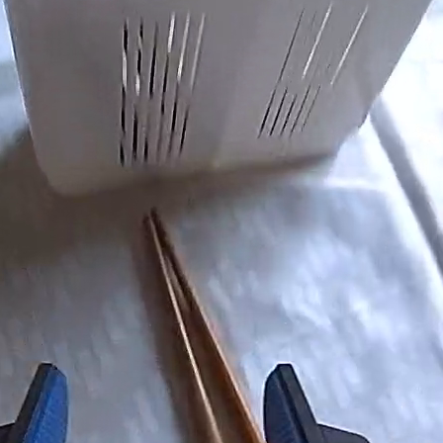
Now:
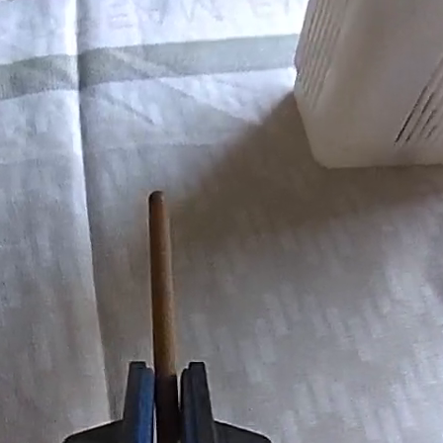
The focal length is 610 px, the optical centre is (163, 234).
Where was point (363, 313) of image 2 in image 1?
[93, 346]
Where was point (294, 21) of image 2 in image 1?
hidden
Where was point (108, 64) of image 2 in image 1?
out of view
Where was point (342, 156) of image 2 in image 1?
[72, 182]
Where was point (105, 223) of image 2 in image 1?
out of view
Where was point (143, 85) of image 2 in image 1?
out of view
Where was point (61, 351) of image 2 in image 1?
out of view
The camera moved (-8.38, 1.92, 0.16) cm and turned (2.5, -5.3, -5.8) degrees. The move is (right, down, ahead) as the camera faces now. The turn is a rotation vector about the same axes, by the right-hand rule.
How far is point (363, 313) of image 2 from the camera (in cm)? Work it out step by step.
Same point in image 1: (93, 346)
Lens distortion: too large to triangulate
Depth by eye ≈ 21.6 cm
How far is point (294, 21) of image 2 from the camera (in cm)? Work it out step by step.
Same point in image 1: hidden, so can't triangulate
Depth by eye ≈ 29.1 cm
